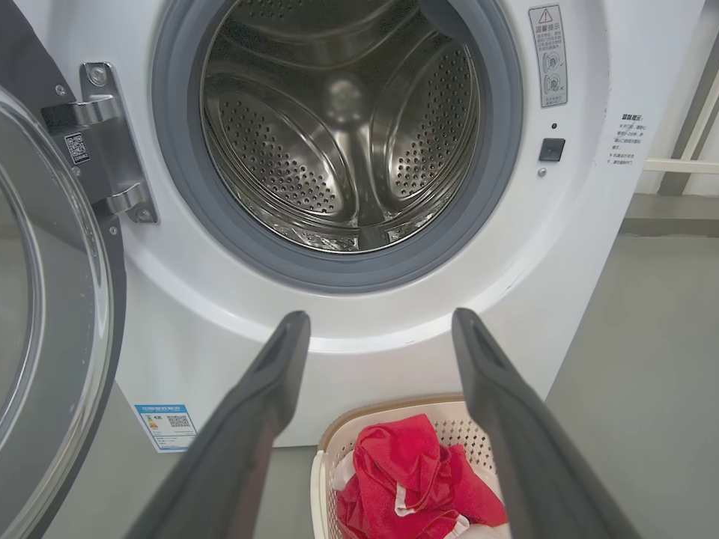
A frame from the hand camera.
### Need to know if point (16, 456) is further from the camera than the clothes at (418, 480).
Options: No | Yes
No

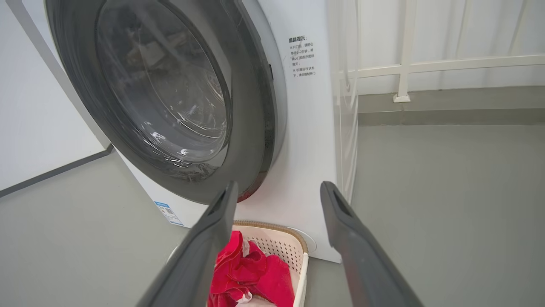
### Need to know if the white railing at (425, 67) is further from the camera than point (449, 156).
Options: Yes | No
Yes

